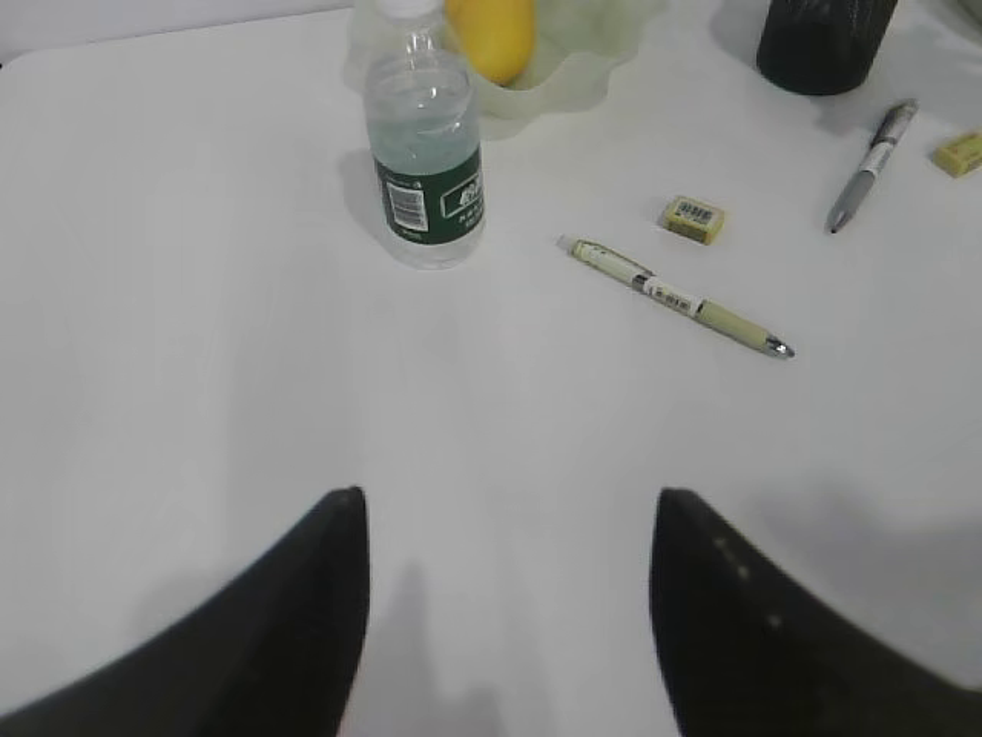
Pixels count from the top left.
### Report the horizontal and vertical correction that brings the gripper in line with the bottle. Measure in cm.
The move is 3.9 centimetres left and 5.1 centimetres up.

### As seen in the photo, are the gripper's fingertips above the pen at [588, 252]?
No.

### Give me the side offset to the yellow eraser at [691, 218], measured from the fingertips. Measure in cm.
Around 11.5 centimetres right.

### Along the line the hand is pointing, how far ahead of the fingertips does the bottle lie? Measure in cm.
Still 28.4 centimetres.

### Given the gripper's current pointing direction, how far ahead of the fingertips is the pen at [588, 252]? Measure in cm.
Looks like 33.9 centimetres.

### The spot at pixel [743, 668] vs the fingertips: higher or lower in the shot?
In the shot, the spot at pixel [743, 668] appears lower than the fingertips.

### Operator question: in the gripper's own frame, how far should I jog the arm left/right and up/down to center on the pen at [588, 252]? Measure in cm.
The alignment correction needed for the pen at [588, 252] in the gripper's frame is 5.3 centimetres right and 3.6 centimetres down.

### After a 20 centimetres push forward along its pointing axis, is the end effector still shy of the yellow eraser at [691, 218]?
Yes.

